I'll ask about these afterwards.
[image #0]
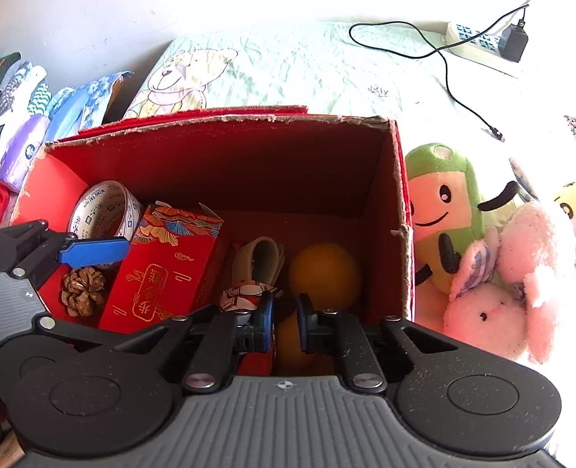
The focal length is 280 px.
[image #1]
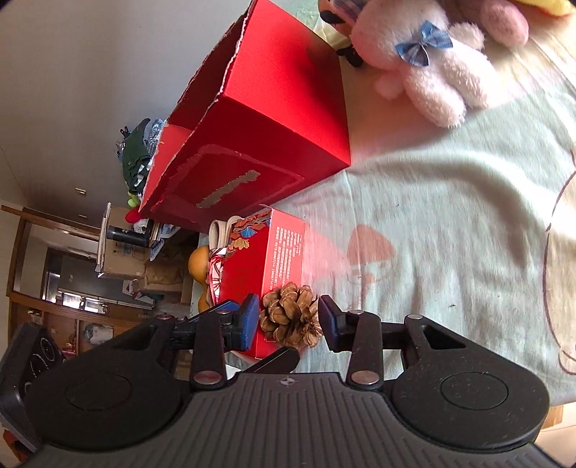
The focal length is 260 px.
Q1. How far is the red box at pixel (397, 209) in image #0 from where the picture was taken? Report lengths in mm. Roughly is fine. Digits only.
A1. 128

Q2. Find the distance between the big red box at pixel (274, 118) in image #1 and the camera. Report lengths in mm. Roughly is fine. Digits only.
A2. 179

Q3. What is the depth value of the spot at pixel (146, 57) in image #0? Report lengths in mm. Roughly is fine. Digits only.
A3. 495

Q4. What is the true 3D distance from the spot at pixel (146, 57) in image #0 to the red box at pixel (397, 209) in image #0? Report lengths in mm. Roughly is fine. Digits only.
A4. 650

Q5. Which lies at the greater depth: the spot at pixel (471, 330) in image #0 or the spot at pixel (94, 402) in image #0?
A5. spot at pixel (471, 330) in image #0

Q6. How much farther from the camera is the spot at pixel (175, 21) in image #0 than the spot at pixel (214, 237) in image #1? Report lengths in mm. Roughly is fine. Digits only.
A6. 100

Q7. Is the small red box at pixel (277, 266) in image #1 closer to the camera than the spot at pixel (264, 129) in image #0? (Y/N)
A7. N

